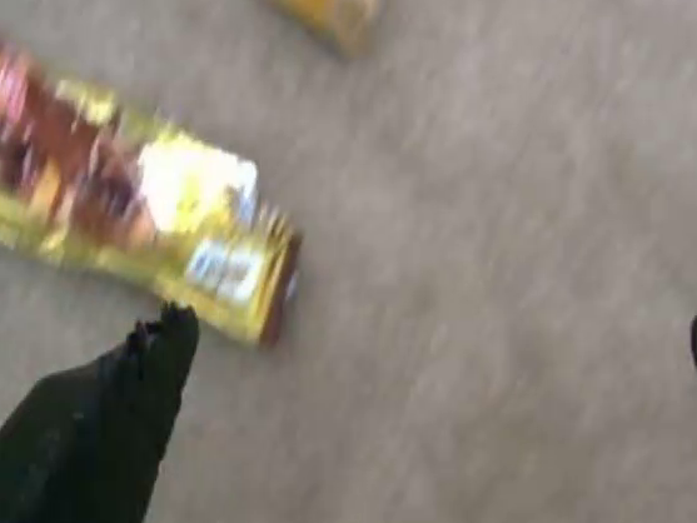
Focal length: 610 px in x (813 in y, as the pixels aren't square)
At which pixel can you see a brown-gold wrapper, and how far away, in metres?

[45, 142], 0.284 metres

